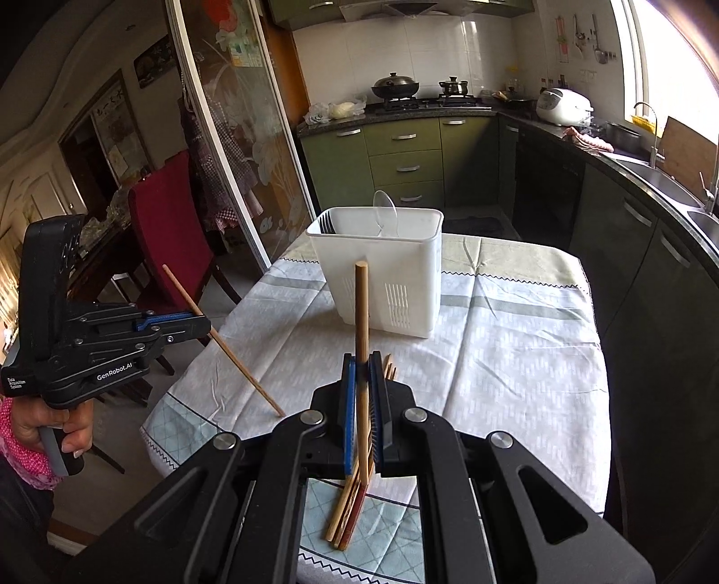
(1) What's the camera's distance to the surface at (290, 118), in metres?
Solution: 1.423 metres
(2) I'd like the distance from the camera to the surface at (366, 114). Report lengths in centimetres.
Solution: 150.8 centimetres
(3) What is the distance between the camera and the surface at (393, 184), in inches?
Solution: 67.8 inches
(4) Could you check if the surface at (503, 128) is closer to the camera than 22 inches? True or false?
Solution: false
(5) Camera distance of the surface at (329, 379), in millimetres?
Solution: 339 millimetres
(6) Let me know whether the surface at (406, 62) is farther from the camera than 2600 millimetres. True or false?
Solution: false
